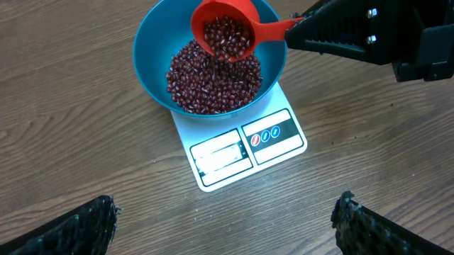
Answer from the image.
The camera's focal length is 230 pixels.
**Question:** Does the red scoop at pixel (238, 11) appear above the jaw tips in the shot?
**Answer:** yes

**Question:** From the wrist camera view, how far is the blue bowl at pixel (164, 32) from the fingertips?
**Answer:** 26.1 cm

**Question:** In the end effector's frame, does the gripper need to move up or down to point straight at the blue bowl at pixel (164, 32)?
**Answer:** up

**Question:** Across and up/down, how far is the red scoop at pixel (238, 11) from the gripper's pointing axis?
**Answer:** 0.9 cm right, 7.5 cm up

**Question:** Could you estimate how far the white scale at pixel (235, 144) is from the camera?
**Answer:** 30.1 cm

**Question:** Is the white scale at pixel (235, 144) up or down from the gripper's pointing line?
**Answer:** down

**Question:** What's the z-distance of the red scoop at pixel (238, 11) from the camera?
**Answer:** 19.0 cm

